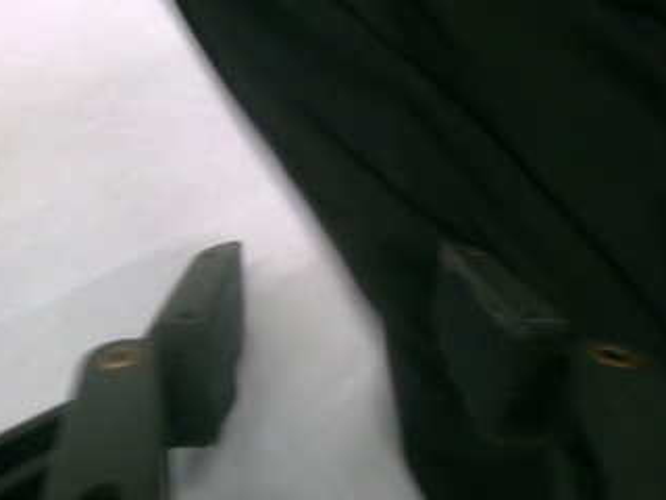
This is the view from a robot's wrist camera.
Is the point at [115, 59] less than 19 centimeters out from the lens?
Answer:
yes
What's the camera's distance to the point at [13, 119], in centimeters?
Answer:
11.3 centimeters
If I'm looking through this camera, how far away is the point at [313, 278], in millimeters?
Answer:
106 millimeters
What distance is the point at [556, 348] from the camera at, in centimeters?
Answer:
7.3 centimeters
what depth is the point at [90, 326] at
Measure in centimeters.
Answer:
10.0 centimeters
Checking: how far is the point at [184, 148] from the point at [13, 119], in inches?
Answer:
1.8 inches
